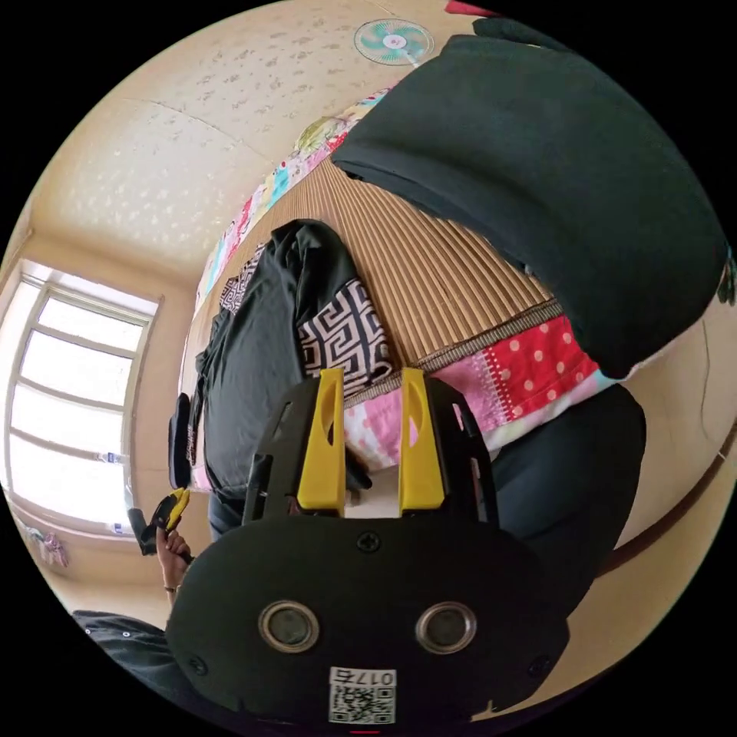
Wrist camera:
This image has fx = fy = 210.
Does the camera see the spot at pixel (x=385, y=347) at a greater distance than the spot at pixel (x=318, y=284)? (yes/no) no
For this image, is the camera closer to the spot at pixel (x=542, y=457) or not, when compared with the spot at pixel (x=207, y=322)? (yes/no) yes
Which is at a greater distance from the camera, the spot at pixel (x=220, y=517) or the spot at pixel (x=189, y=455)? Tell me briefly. The spot at pixel (x=189, y=455), by depth.
